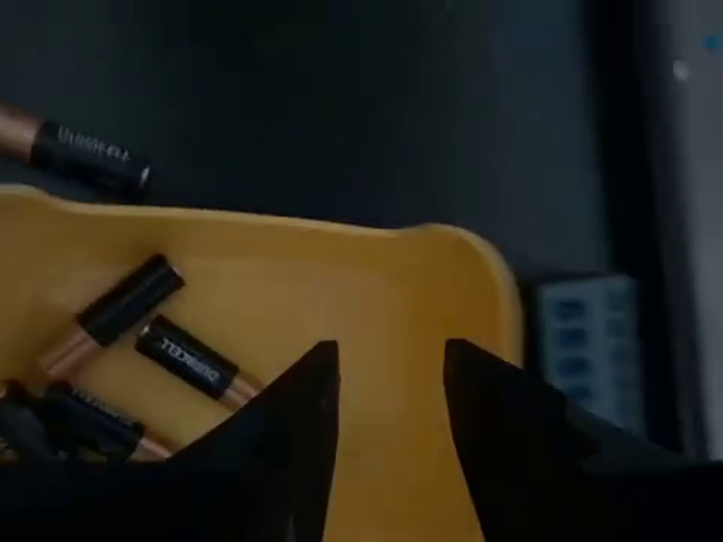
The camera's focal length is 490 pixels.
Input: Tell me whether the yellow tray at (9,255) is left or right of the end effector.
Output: Left.
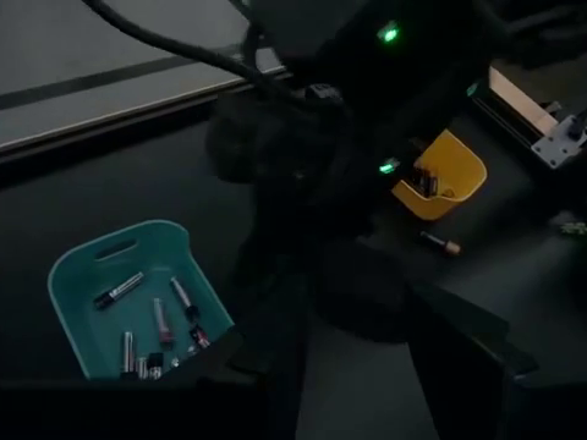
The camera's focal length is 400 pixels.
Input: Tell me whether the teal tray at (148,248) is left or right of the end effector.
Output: Left.
